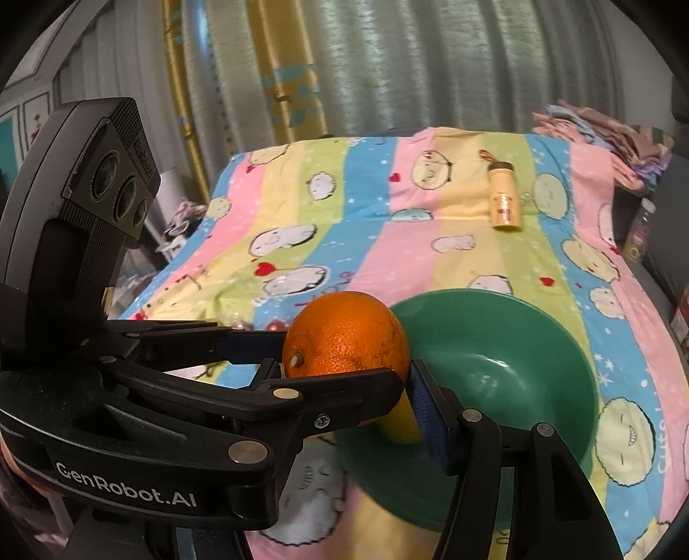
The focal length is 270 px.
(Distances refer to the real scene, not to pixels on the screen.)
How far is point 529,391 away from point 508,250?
0.903 ft

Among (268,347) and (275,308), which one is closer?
(268,347)

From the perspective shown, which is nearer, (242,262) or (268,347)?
(268,347)

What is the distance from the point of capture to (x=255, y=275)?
440 mm

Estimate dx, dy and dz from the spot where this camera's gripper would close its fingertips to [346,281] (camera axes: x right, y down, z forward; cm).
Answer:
(0.4, -5.7, 24.0)

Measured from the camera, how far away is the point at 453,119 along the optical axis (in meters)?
0.739

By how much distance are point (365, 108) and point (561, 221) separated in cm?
74.0

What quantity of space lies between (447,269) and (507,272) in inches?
3.74

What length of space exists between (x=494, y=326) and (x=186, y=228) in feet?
2.860

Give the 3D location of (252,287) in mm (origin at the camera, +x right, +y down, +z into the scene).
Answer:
(-143, -14, 407)

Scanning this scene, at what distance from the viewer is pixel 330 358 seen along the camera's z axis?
10.4 cm

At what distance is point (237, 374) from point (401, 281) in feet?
0.765

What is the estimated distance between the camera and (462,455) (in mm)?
62

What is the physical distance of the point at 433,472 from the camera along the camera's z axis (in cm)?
14.4

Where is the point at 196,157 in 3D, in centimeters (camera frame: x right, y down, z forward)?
(-67.1, -63.5, 97.2)

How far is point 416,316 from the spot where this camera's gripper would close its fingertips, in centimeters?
12.0

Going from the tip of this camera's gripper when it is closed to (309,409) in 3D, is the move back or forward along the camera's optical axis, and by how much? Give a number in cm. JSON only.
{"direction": "back", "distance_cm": 5.8}

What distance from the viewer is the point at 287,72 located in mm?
729

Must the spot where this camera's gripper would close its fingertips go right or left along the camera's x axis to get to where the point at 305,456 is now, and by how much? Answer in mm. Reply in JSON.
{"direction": "left", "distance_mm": 29}

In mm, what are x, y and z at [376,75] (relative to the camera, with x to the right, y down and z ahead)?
(119, -774, 695)

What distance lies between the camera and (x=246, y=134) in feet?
3.021

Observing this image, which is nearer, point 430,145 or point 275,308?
point 275,308

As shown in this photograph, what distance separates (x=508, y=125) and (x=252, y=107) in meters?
1.004

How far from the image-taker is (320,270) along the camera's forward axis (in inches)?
16.27

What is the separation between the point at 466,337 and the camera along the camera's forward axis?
0.230 metres

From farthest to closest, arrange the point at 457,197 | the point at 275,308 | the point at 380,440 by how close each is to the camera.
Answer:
1. the point at 457,197
2. the point at 275,308
3. the point at 380,440

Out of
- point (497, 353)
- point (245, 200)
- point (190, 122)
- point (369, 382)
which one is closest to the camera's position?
point (369, 382)
